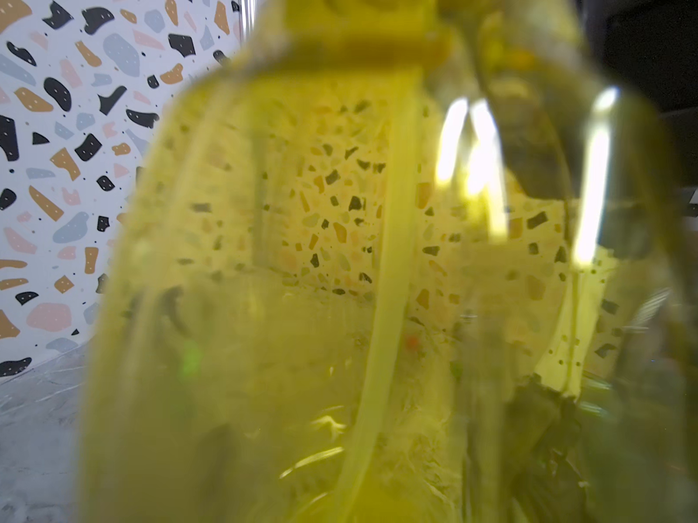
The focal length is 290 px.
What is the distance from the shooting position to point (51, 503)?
0.338 m

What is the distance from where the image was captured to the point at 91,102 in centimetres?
51.3

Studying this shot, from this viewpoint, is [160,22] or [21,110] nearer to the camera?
[21,110]

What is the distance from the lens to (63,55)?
18.56 inches

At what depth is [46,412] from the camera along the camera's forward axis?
43.4 cm

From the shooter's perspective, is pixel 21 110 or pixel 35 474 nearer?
pixel 35 474

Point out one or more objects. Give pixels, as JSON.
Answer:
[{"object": "yellow bottle", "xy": [355, 271]}]

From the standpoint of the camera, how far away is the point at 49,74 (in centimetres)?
46.4

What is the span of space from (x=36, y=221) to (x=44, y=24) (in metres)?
0.267

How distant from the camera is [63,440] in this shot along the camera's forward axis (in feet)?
1.316

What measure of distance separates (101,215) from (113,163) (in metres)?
0.093

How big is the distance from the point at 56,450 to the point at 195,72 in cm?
66.6

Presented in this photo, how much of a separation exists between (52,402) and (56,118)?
1.335 feet

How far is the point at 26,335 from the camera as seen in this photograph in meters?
0.500

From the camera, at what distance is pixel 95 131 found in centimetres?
52.6

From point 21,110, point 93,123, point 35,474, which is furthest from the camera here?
point 93,123

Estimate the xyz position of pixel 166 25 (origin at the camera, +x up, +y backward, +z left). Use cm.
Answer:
(41.5, -58.1, 34.2)

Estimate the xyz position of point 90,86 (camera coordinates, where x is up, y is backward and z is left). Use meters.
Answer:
(0.268, -0.507, 0.421)
